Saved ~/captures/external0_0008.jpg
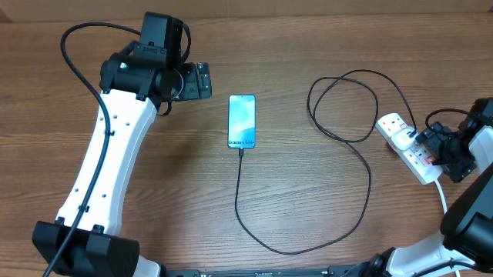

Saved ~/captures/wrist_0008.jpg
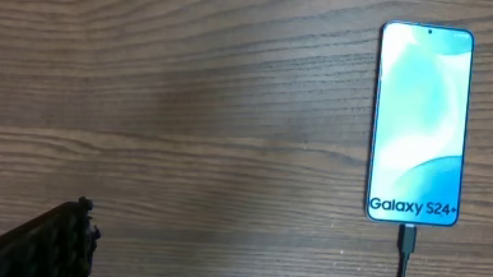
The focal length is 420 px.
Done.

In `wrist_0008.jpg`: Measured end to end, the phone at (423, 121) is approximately 156 mm.
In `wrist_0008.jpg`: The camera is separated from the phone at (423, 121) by 328 mm.
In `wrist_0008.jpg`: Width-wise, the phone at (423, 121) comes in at 74 mm.
